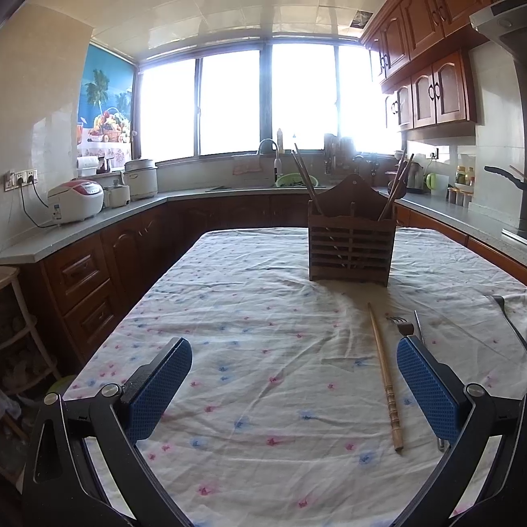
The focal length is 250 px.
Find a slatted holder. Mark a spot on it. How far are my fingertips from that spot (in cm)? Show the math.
Where the fingertips would meet: pixel (291, 331), depth ≈ 13.1 cm
Slatted holder: pixel (350, 246), depth ≈ 40.7 cm
Forward = object depth − fingertip depth = 40.7 − 13.1 = 27.6 cm
Right of the fingertips ≈ 9.7 cm
Down from the fingertips ≈ -6.8 cm
Straight-line distance = √(forward² + right² + down²) = √(27.6² + 9.7² + (-6.8)²) = 30.0 cm
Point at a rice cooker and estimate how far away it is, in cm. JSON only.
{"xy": [82, 194], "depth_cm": 85.9}
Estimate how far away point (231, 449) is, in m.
0.15
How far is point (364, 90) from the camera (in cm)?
187.5
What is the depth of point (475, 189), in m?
0.95
